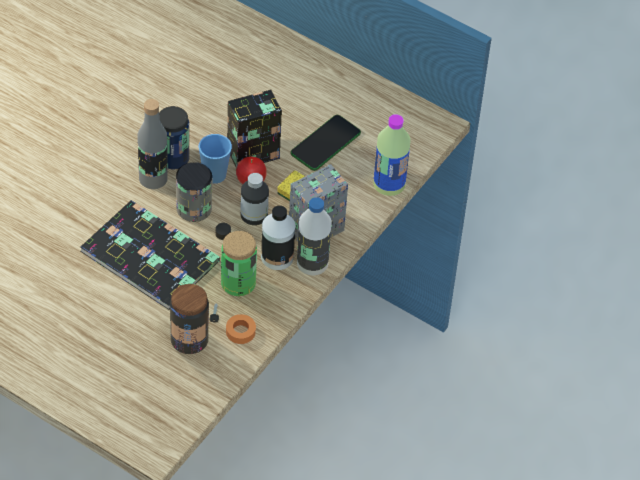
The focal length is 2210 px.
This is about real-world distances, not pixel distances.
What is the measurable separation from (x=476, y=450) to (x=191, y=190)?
1.09 m

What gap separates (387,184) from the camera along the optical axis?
15.050 feet

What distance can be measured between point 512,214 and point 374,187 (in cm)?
102.5

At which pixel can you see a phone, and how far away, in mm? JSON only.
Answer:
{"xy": [325, 142], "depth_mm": 4688}

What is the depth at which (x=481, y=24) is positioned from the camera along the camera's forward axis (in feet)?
19.65

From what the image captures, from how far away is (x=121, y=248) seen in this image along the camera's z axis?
14.696ft

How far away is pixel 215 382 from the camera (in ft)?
14.12

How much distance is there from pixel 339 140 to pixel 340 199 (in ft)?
0.88

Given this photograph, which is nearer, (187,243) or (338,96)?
(187,243)

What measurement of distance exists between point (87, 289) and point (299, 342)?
98.2cm

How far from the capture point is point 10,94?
4.74 metres

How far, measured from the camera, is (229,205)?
4.58 meters

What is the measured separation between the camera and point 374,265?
5.33 m

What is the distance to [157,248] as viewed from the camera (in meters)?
4.48

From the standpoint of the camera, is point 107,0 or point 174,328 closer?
point 174,328

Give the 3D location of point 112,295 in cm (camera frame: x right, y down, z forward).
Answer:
(-41.5, 11.1, 442.3)

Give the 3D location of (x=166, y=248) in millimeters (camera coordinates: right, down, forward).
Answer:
(-311, 17, 4485)

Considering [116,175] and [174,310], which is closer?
[174,310]
